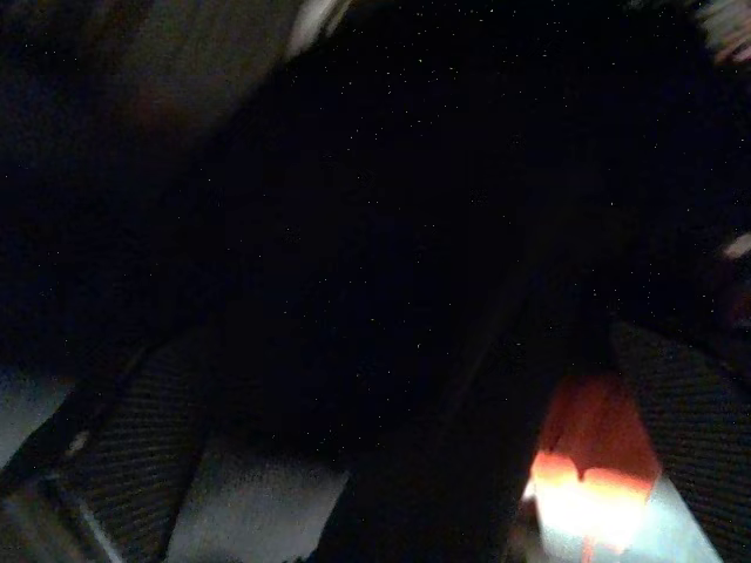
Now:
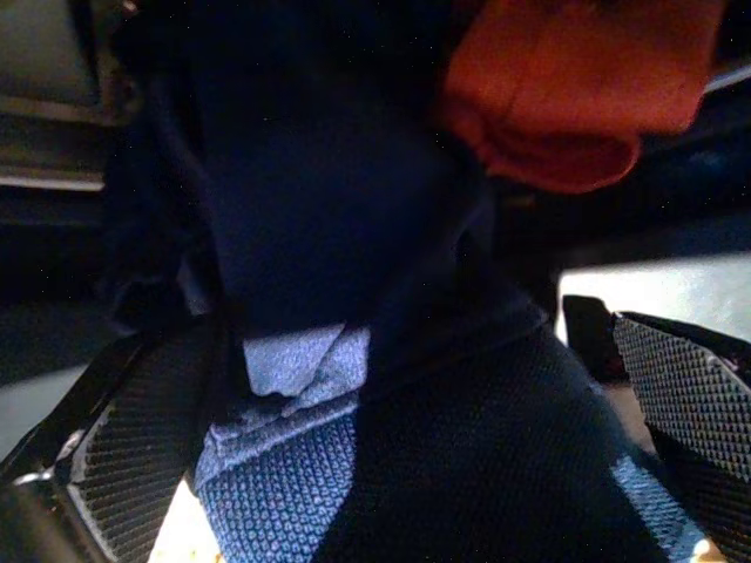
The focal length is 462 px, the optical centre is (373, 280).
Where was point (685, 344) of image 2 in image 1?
on the gripper
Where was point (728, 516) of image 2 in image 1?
on the gripper
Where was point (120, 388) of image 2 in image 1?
on the gripper
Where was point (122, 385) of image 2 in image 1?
on the gripper
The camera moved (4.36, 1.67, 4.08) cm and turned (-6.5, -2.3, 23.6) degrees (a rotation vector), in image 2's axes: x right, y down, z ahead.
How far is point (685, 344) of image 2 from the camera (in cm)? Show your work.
In image 1: it moves with the camera, so can't triangulate
Depth ≈ 7.6 cm
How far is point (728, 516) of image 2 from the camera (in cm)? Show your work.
In image 1: it moves with the camera, so can't triangulate
Depth ≈ 7.3 cm
